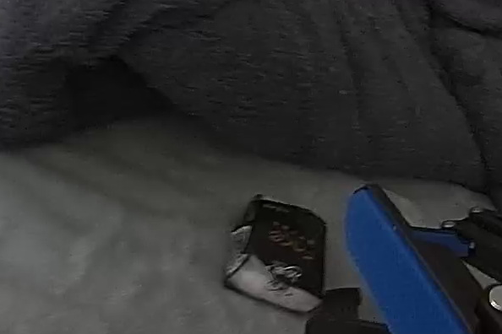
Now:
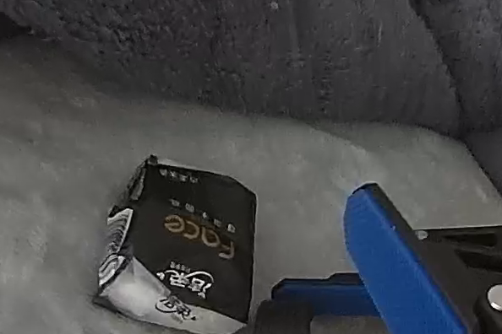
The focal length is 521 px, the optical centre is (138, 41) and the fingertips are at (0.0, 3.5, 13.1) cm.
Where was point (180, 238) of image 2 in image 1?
[279, 245]
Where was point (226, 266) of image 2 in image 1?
[309, 264]
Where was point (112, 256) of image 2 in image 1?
[239, 254]
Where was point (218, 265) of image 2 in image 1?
[304, 263]
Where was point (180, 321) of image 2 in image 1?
[279, 297]
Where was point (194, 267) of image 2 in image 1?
[290, 263]
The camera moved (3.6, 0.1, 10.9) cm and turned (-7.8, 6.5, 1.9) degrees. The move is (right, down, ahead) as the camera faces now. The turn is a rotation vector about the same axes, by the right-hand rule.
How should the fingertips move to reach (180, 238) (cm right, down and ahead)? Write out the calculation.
In image 1: (279, 245)
Lens distortion: too large to triangulate
Depth ≈ 18.7 cm
Right of the camera ≈ 1.6 cm
Down from the camera ≈ 7.5 cm
From the fingertips = (right, down, depth) - fingertips = (1.6, 7.5, 18.7) - (0.0, 3.5, 13.1) = (1.6, 4.0, 5.6) cm
Would closing now pinch that exact spot? no
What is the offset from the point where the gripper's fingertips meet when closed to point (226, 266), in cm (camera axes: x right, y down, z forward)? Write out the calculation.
In image 1: (309, 264)
Lens distortion: too large to triangulate
Depth ≈ 18.4 cm
Right of the camera ≈ 3.4 cm
Down from the camera ≈ 8.6 cm
From the fingertips = (right, down, depth) - fingertips = (3.4, 8.6, 18.4) - (0.0, 3.5, 13.1) = (3.4, 5.1, 5.3) cm
Would closing now pinch that exact spot? no
